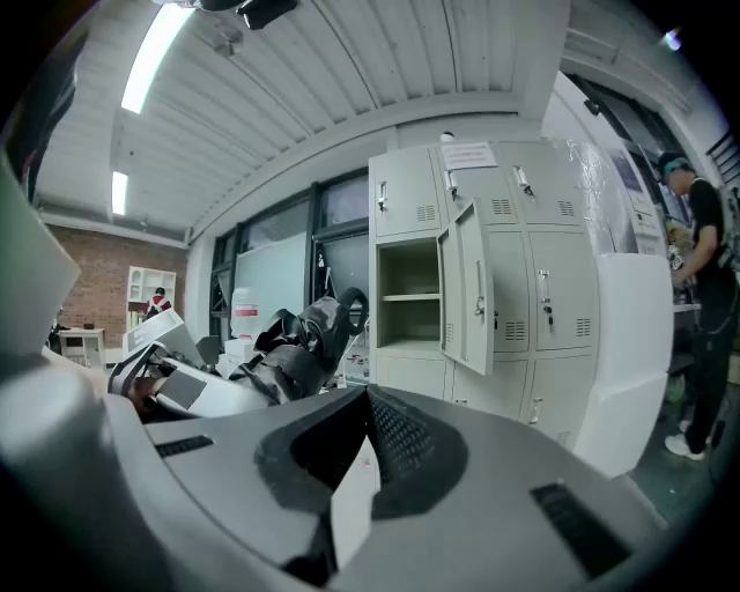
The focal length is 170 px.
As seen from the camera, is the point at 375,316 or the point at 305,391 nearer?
the point at 305,391

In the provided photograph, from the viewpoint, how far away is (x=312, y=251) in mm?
1691

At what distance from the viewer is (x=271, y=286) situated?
1.987 metres

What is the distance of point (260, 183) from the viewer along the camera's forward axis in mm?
1736

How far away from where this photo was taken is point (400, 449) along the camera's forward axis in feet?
0.228

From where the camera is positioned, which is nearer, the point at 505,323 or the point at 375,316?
the point at 505,323

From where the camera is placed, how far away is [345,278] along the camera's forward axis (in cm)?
163.2

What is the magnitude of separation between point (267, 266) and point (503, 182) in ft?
7.904

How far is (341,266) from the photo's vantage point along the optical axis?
1654 millimetres

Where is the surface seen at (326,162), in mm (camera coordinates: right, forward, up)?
(-467, 1569, 1420)

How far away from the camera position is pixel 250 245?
2.324 meters

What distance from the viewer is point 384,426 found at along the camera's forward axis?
0.277ft

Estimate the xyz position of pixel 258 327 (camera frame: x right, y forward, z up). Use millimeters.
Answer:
(-972, 1353, -280)

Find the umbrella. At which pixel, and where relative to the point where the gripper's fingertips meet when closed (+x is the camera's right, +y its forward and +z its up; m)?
[304,343], offset (-0.061, 0.065, 0.003)

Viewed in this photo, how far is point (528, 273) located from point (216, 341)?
2871 millimetres

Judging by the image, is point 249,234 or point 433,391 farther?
point 249,234

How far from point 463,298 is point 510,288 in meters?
0.220

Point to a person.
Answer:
(698, 289)

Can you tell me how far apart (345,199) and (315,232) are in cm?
48.9
